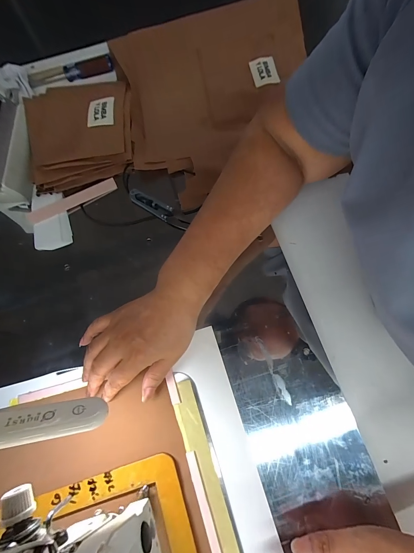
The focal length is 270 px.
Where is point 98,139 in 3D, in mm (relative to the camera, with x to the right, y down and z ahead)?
(-167, -210, 407)

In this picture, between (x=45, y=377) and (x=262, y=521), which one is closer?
(x=262, y=521)

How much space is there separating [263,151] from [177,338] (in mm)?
213

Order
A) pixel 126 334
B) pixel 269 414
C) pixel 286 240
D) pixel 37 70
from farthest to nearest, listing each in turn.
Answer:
pixel 37 70 > pixel 286 240 > pixel 269 414 > pixel 126 334

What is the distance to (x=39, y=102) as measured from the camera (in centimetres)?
43.1

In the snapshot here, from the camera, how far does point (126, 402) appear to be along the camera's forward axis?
1.083ft

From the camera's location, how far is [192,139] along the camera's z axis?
1.322 ft

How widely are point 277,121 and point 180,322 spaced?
0.740 feet

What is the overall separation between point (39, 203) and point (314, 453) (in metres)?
0.49

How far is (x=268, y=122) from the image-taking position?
26.7 centimetres

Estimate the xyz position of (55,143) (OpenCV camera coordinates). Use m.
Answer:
(-0.232, -0.204, 0.406)

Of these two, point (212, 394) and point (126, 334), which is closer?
point (126, 334)

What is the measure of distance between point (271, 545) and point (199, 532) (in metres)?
0.08

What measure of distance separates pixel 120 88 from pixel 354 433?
1.983 ft

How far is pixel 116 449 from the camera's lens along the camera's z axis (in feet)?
1.01

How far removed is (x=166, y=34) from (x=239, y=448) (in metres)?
0.72

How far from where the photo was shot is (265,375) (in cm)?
32.5

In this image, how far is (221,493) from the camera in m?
0.29

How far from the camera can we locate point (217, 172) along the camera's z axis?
0.40 meters

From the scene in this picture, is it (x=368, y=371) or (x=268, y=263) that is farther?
(x=268, y=263)

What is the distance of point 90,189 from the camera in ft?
1.30

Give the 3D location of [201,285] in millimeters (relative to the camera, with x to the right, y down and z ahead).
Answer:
(-6, 9, 288)

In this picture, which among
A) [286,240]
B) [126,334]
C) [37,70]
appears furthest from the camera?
[37,70]
